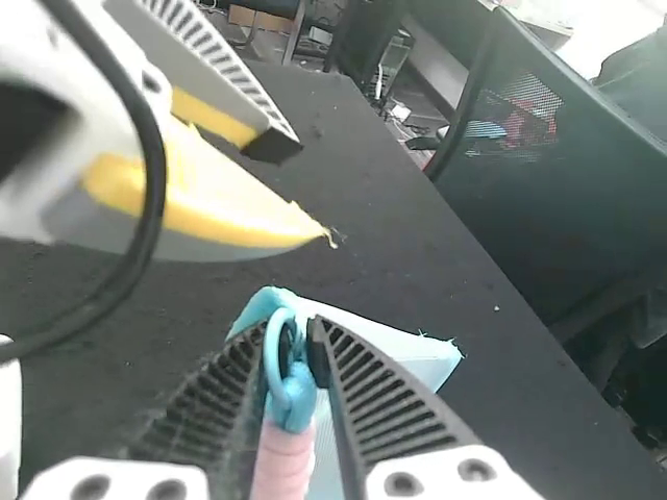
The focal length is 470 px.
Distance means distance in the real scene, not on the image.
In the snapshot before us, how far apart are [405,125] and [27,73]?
2.017 metres

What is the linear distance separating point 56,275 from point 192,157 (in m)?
0.279

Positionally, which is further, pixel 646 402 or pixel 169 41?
pixel 646 402

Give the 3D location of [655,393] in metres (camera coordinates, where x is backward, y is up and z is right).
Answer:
(-1.231, -0.387, 0.852)

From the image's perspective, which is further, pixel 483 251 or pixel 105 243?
pixel 483 251

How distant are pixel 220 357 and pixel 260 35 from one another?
2.137 meters

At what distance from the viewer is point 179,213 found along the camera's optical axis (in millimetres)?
91

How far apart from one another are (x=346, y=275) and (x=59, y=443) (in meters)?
0.251

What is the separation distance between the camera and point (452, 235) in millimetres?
535

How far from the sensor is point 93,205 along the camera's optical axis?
8.7 cm

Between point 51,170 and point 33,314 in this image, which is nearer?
point 51,170

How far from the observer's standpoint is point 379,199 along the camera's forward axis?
20.88 inches

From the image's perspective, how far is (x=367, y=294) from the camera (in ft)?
1.397

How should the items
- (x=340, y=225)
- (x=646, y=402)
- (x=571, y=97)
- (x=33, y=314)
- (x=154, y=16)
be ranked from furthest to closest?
(x=646, y=402), (x=571, y=97), (x=340, y=225), (x=33, y=314), (x=154, y=16)

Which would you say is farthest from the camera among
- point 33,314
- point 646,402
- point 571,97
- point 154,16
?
point 646,402

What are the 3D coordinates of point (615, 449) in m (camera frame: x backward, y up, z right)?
(-0.412, -0.179, 0.251)

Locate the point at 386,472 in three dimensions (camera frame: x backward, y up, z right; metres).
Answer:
(-0.075, -0.036, 0.009)

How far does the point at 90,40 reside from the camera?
2.86 inches

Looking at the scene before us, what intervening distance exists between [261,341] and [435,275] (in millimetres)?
383

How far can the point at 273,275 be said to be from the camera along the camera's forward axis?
0.400 m

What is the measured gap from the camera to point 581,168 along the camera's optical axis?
643 millimetres

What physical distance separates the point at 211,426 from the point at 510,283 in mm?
478

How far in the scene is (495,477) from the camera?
0.073m
